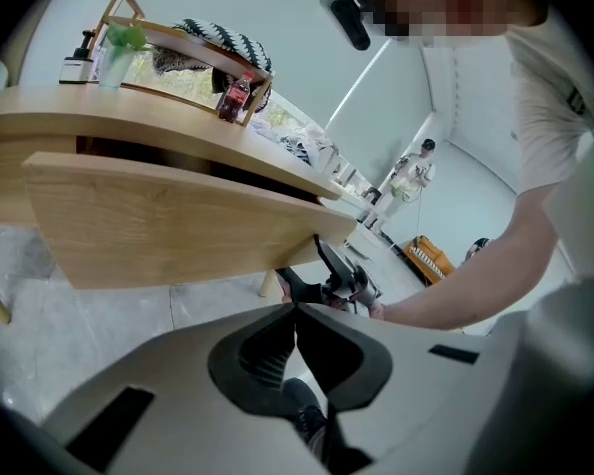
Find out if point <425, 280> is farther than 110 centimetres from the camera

Yes

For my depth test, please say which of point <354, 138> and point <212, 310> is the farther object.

Point <354, 138>

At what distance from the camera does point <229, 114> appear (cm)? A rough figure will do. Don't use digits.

Thirty-five centimetres

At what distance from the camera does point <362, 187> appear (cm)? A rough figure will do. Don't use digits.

Two hundred twenty centimetres

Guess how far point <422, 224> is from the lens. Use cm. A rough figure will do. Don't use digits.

Two hundred seventy-one centimetres

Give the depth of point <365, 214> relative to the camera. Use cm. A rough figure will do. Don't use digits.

Two hundred forty-one centimetres

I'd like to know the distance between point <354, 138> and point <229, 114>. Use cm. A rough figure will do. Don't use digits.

One hundred fifty centimetres

